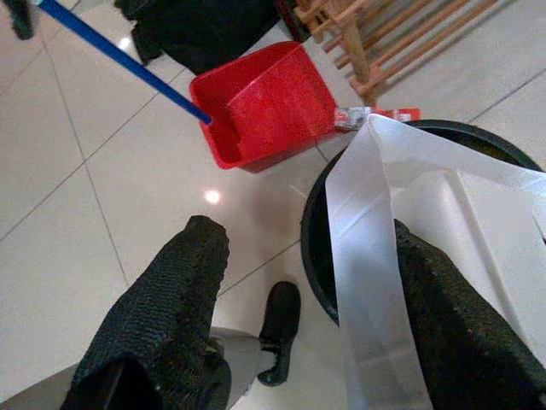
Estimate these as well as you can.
Prompt: Checking: how far is the surface at (374, 172) from my camera right now?
Response: 4.0 inches

Prompt: Camera-wise, the surface at (452, 330) or the surface at (305, 353), which is closer?
Response: The surface at (452, 330)

Prompt: Who's closer to the camera, the surface at (346, 165) or the surface at (97, 151)?
Response: The surface at (346, 165)

Prompt: Which of these two is further from the camera: the surface at (506, 351), the surface at (78, 185)?
Response: The surface at (78, 185)

